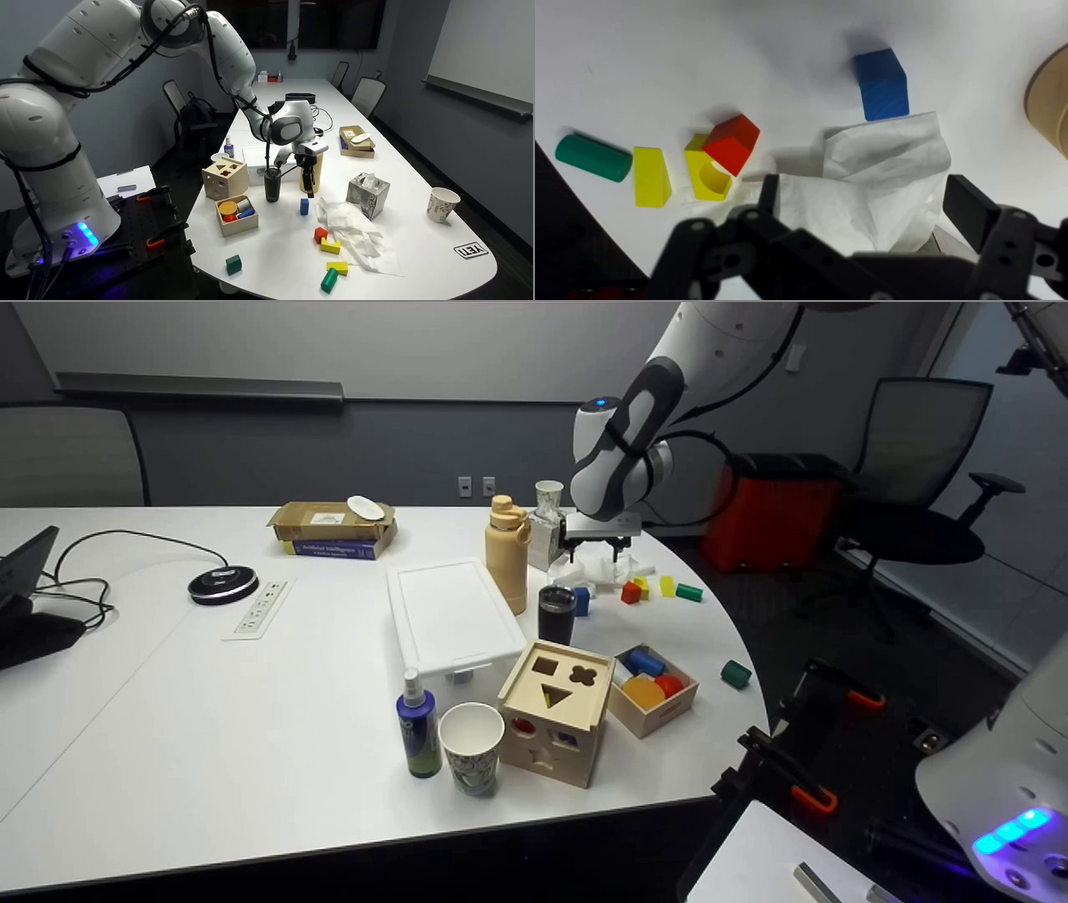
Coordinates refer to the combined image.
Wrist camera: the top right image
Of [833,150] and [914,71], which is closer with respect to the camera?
[914,71]

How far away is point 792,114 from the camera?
0.275 meters

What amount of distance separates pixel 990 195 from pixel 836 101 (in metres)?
0.190

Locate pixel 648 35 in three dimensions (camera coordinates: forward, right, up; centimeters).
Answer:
(24.4, -12.4, 9.3)

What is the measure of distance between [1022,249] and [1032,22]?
20.4 cm

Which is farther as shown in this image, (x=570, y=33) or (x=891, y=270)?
(x=570, y=33)

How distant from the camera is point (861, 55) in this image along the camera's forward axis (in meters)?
0.239

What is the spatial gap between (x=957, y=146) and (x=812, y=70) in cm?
15.0

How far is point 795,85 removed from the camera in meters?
0.259

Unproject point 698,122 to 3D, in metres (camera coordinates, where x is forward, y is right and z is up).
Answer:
(0.286, -0.099, 0.027)

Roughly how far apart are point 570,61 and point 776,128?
0.185m

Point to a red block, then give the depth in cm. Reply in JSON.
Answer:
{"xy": [733, 142], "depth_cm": 24.9}

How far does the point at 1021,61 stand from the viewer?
235 millimetres

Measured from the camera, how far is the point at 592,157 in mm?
294

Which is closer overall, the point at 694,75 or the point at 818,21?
the point at 818,21

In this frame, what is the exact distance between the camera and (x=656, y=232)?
15.00 inches

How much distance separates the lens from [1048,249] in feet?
0.368

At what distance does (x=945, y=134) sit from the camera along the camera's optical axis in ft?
0.902
